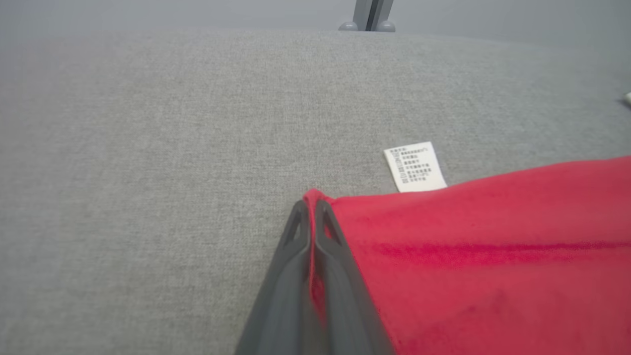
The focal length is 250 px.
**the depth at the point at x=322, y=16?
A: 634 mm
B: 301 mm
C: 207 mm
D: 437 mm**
D

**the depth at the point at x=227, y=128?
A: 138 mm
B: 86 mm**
A

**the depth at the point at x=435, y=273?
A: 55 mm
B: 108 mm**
B

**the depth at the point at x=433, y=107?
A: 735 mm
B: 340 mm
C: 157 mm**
C

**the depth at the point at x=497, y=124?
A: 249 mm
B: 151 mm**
B

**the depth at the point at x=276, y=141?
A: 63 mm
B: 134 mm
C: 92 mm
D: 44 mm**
B

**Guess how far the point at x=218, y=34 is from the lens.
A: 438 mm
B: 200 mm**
B

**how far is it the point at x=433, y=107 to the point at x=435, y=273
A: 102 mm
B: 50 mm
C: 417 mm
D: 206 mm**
A

